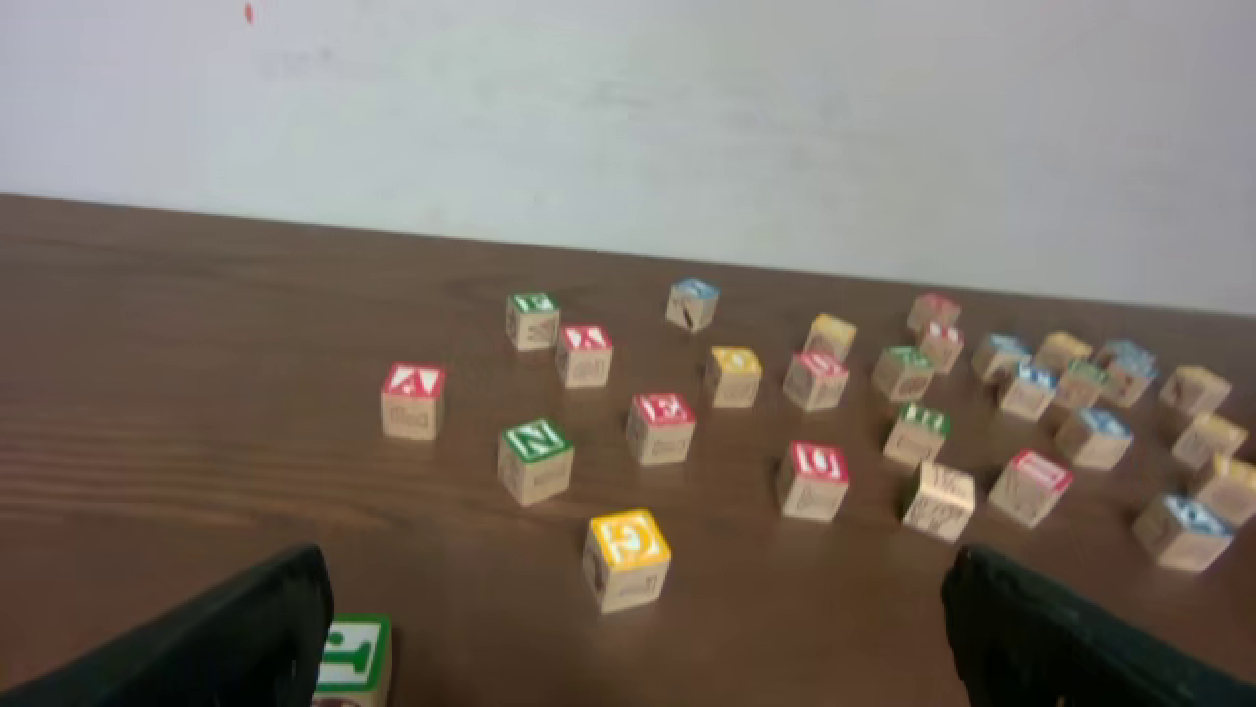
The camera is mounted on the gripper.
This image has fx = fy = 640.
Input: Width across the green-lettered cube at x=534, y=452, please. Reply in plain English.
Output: 1.7 inches wide.
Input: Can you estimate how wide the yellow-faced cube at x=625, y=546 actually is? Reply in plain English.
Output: I'd put it at 1.7 inches.
